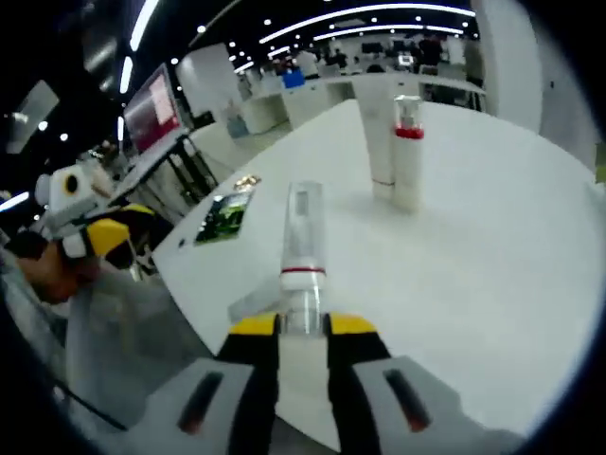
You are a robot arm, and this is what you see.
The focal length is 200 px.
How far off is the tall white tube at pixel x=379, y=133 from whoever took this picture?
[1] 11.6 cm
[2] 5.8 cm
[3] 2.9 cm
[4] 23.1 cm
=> [4] 23.1 cm
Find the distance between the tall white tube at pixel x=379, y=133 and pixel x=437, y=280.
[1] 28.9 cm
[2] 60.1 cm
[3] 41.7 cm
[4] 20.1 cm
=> [4] 20.1 cm
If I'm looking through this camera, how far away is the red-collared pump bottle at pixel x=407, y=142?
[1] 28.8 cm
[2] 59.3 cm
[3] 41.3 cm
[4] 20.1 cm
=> [4] 20.1 cm
